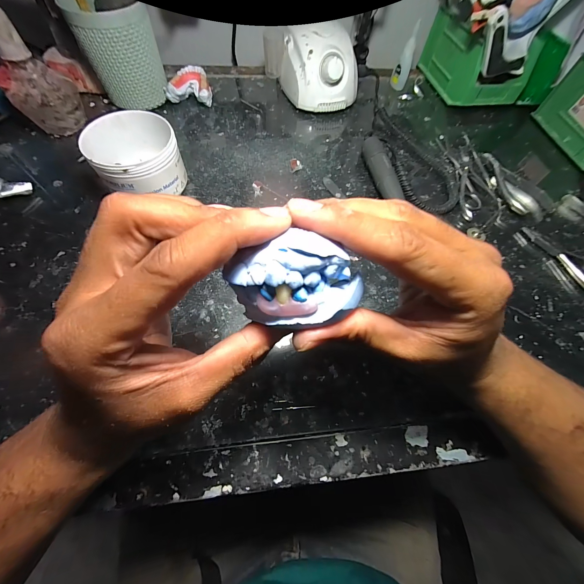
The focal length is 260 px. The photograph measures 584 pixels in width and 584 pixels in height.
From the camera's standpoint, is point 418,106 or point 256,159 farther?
point 418,106

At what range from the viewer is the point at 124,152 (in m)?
0.307

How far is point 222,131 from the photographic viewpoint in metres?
0.380

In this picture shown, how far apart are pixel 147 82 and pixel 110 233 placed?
0.401m

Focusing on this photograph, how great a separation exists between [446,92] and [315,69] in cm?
24.7

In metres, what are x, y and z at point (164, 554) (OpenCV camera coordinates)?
(-0.169, 0.348, 0.343)

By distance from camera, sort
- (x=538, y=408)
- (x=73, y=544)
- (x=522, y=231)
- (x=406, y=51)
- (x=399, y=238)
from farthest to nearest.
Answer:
(x=73, y=544) → (x=406, y=51) → (x=522, y=231) → (x=538, y=408) → (x=399, y=238)

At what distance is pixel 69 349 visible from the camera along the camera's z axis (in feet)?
0.288

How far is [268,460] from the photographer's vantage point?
0.671ft

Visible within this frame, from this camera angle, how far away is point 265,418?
0.710ft

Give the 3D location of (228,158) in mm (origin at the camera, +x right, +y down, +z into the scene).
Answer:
(-88, -185, 356)

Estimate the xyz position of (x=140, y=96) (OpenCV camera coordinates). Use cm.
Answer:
(-21.5, -27.7, 36.6)

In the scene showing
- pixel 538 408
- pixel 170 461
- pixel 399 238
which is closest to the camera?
pixel 399 238

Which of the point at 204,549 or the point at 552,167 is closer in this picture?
the point at 204,549

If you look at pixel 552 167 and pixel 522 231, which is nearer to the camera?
pixel 522 231

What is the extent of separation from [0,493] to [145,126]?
0.352 m

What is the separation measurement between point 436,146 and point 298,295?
1.370 ft

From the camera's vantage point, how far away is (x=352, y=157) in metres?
0.371

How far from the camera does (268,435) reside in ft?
0.695

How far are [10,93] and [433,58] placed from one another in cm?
63.7

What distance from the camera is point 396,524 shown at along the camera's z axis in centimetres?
35.4

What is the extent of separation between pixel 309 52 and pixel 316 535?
67.6 centimetres

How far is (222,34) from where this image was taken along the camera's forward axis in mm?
462
